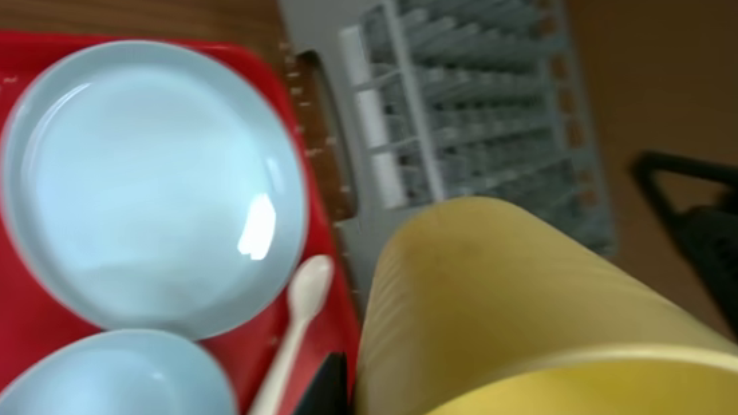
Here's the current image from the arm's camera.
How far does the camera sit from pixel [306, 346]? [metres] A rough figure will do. 0.33
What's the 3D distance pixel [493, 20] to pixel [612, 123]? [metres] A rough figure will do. 0.31
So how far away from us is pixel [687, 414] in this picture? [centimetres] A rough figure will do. 9
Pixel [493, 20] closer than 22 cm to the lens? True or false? False.
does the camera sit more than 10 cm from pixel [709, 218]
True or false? True.
